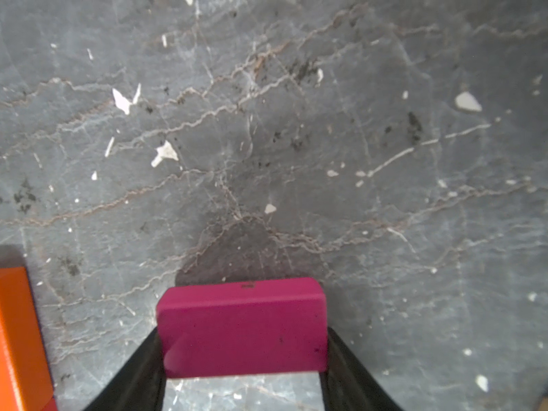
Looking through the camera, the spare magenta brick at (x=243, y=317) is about 8.1 cm away.
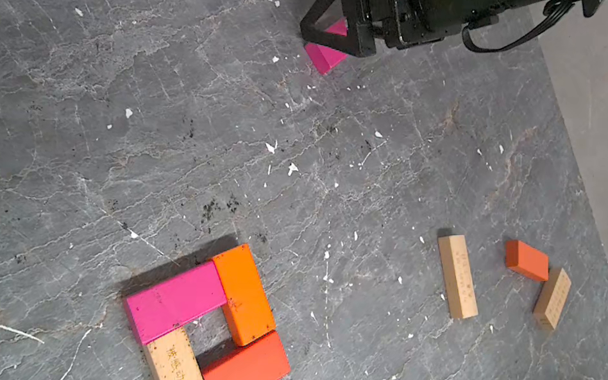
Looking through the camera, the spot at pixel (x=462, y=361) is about 42.3 cm away.
